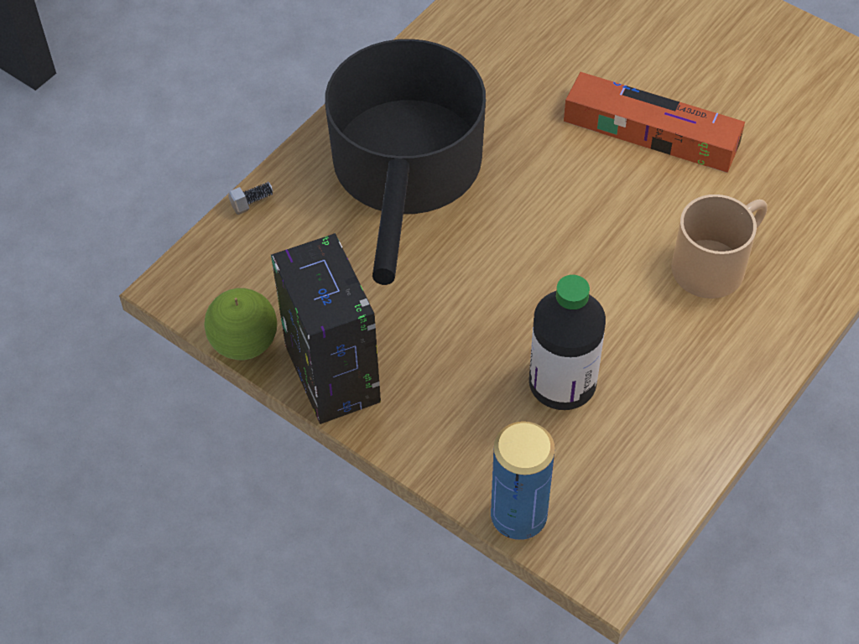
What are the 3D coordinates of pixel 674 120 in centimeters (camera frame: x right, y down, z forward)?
(26.7, -22.0, 167.8)

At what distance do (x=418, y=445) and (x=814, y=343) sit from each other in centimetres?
41.6

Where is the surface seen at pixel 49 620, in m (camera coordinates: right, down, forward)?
(-0.580, 0.457, 2.358)

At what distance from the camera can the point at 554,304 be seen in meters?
1.420

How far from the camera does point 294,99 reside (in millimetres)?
2961

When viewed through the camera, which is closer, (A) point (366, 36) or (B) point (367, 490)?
(B) point (367, 490)

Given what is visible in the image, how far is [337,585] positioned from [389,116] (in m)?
0.919

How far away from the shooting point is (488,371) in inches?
60.71

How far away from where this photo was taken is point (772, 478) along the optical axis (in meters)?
2.483

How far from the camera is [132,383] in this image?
259.9 centimetres

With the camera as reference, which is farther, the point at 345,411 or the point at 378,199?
the point at 378,199

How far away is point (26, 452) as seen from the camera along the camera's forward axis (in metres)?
2.526

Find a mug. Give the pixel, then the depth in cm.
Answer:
(717, 234), 161.6 cm

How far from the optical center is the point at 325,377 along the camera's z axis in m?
1.447

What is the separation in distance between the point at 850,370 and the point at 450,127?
3.781ft

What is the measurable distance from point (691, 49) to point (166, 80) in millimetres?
1461

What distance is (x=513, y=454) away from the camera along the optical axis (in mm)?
1334

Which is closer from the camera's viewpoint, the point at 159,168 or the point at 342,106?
the point at 342,106
